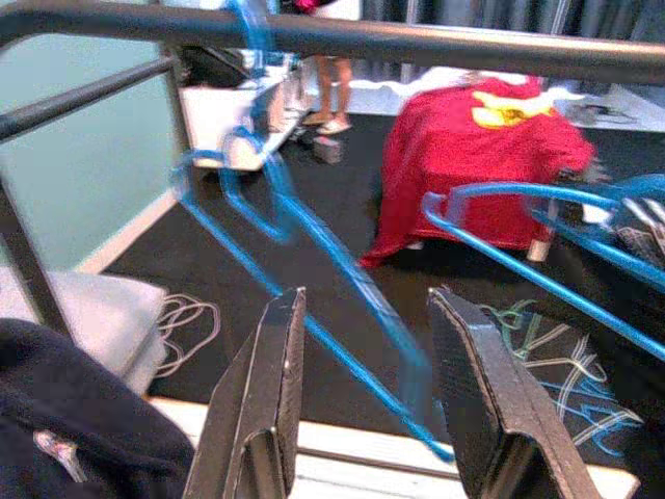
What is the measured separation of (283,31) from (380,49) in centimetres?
5.4

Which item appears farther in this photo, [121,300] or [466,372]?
[121,300]

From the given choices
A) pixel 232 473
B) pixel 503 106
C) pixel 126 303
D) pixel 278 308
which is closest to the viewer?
pixel 232 473

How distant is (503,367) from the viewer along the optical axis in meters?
0.078

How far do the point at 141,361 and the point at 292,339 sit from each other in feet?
3.034

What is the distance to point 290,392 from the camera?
77 millimetres

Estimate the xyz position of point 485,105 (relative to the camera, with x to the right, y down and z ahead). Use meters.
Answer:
(0.561, -0.495, 1.514)

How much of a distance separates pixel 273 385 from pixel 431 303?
1.94 inches

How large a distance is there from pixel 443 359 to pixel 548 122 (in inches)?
60.36

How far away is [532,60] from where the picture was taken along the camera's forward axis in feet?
0.731

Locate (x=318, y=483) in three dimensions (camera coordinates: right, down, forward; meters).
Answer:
(-0.026, 0.531, 0.923)

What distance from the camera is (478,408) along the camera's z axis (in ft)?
0.245

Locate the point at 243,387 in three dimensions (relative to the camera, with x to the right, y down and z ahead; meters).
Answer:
(-0.016, 0.026, 0.076)

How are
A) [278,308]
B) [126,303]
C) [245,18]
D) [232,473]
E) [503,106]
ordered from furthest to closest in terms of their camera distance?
[503,106]
[126,303]
[245,18]
[278,308]
[232,473]

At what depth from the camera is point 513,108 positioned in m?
1.462

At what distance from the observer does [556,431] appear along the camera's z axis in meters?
0.067

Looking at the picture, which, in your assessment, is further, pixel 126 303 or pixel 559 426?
pixel 126 303

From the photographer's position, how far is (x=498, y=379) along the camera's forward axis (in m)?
0.076

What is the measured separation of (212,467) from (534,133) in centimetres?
152.5

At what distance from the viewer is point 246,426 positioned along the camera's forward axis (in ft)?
0.225

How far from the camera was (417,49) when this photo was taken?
0.748ft

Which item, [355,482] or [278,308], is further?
[355,482]

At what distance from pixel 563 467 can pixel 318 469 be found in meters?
1.009
